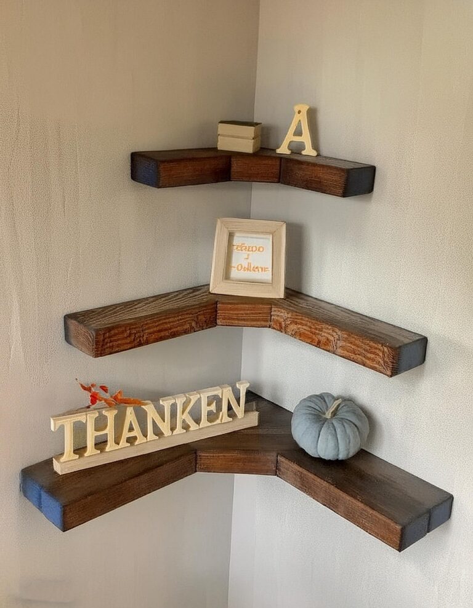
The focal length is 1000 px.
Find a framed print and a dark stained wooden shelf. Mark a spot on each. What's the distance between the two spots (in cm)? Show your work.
Framed print: pixel (249, 258), depth ≈ 148.9 cm
Dark stained wooden shelf: pixel (252, 455), depth ≈ 149.0 cm
Difference across the image ≈ 29.5 cm
Depth difference = 149.0 − 148.9 = 0.1 cm
Distance = √(difference across the image² + depth difference²) = √(29.5² + 0.1²) = 29.5 cm
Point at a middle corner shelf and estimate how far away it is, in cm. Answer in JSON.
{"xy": [246, 312], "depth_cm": 146.2}
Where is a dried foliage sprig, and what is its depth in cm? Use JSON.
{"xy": [107, 396], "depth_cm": 146.3}
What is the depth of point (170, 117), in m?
1.431
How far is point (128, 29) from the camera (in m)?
1.350
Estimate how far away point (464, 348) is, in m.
1.339
